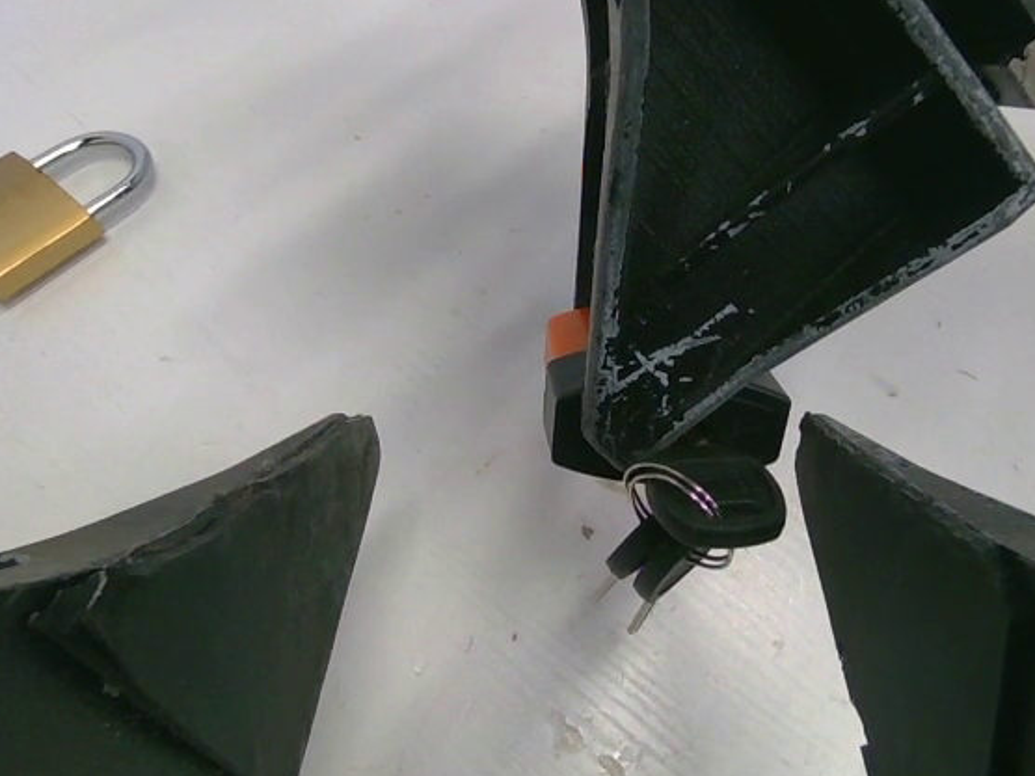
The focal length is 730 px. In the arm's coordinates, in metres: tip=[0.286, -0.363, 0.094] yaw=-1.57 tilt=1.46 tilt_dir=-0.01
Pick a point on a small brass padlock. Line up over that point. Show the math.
Small brass padlock: at (36, 226)
Where the gripper would land: (582, 432)
Offset right in the picture ≈ -0.179 m
Offset up in the picture ≈ 0.095 m
Picture right, in the arm's axes = (cos(yaw), sin(yaw)) = (cos(-1.57), sin(-1.57)) = (0.001, -1.000)
Picture up, in the arm's axes = (-sin(yaw), cos(yaw)) = (1.000, 0.001)
Move = offset right × picture right + offset up × picture up = -0.179 × (0.001, -1.000) + 0.095 × (1.000, 0.001) = (0.095, 0.179) m
Goal = tip + move = (0.286, -0.363) + (0.095, 0.179) = (0.381, -0.184) m
Distance to move = √(0.095² + 0.179²) = 0.203 m
Lined up before the move (within 0.02 m)? 0.203 ≥ 0.02, so no
